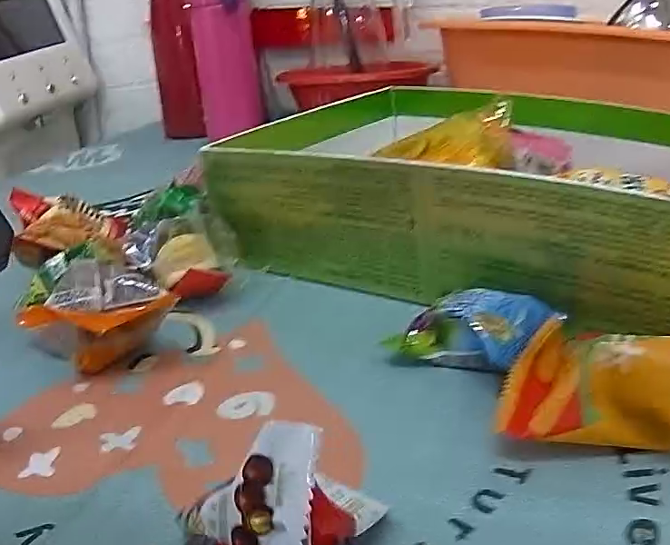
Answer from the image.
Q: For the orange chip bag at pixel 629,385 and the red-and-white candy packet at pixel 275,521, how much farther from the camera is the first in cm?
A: 7 centimetres
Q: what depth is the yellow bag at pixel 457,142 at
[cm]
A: 34 centimetres
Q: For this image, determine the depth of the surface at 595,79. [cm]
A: 52 centimetres
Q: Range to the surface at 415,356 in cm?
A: 26 centimetres
